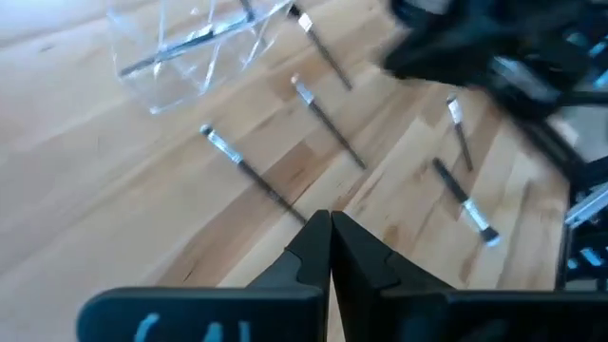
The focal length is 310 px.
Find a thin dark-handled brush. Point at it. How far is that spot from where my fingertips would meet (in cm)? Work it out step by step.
Where the fingertips would meet: pixel (334, 227), depth ≈ 11.0 cm
Thin dark-handled brush: pixel (488, 233), depth ≈ 41.7 cm
Forward = object depth - fingertip depth = 41.7 - 11.0 = 30.7 cm
Right of the fingertips ≈ 23.9 cm
Down from the fingertips ≈ 6.2 cm
Distance = √(forward² + right² + down²) = √(30.7² + 23.9² + 6.2²) = 39.4 cm
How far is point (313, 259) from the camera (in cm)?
6.9
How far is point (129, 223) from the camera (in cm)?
24.6
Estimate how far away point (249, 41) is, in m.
0.373
